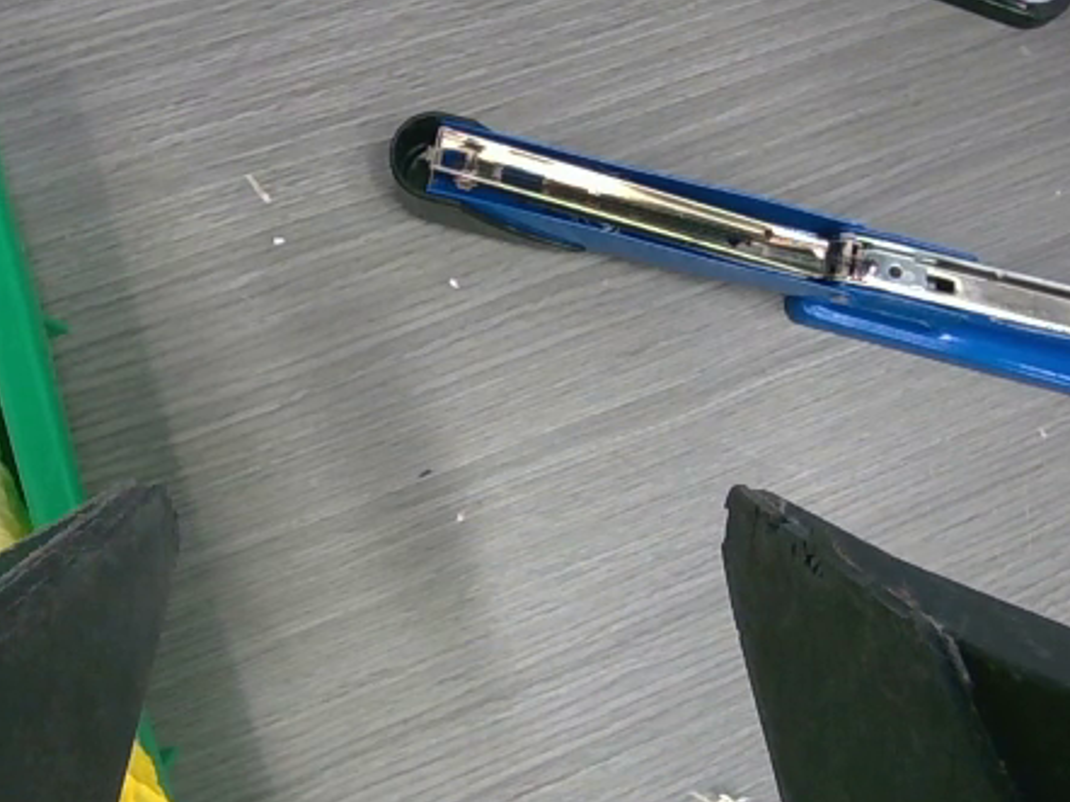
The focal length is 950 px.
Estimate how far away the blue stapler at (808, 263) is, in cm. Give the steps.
Physical span ≈ 3.5 cm
Endpoints: (794, 319), (822, 214)
Span in the image = √((822 - 794)² + (319 - 214)²) = 109 px
Distance = focal length × physical span / span in the image = 950 × 3.5 / 109 = 30.5 cm
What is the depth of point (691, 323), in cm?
31.0
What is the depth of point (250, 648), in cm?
28.2
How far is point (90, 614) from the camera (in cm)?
11.6
